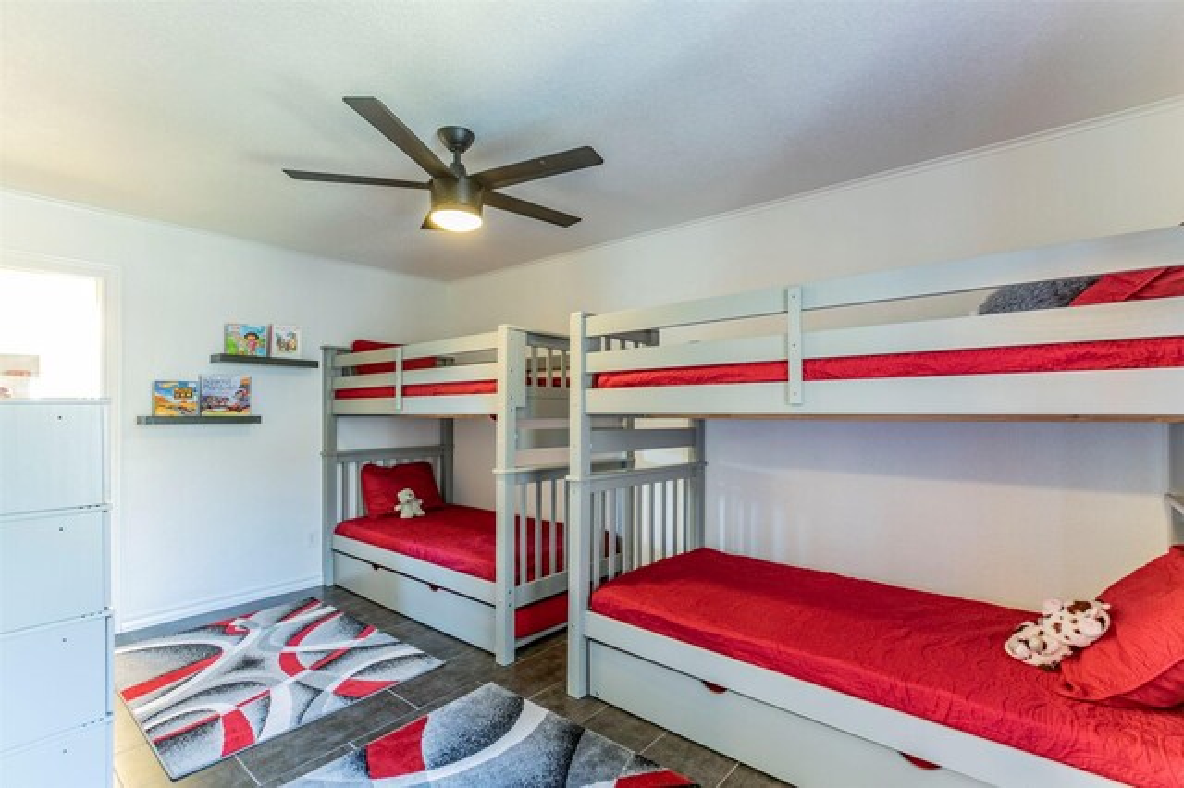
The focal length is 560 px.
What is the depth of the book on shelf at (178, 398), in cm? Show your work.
Endpoints: (151, 398), (199, 398)
Real size ≈ 29.6 cm
Size in pixels = 199 − 151 = 48 px
Depth = focal length × real size / size in pixels = 560 × 29.6 / 48 = 345.3 cm
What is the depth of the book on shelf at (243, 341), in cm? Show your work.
Endpoints: (223, 339), (268, 339)
Real size ≈ 30.3 cm
Size in pixels = 268 − 223 = 45 px
Depth = focal length × real size / size in pixels = 560 × 30.3 / 45 = 377.1 cm
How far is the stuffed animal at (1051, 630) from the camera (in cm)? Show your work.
Endpoints: (1015, 659), (1105, 603)
Real size ≈ 32.3 cm
Size in pixels = √((1105 − 1015)² + (659 − 603)²) = 106 px
Depth = focal length × real size / size in pixels = 560 × 32.3 / 106 = 170.6 cm
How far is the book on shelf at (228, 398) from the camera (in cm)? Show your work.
Endpoints: (199, 395), (252, 395)
Real size ≈ 34.8 cm
Size in pixels = 252 − 199 = 53 px
Depth = focal length × real size / size in pixels = 560 × 34.8 / 53 = 367.7 cm
